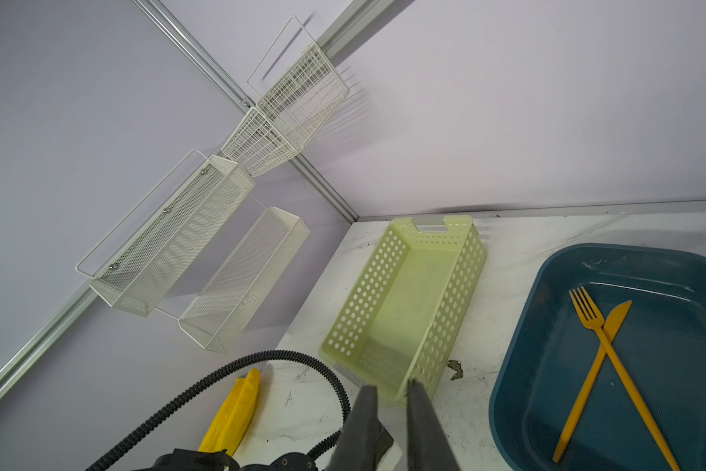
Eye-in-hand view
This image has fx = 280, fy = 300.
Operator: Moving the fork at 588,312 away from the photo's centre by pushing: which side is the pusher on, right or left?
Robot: left
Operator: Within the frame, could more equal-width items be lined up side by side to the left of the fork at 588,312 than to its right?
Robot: yes
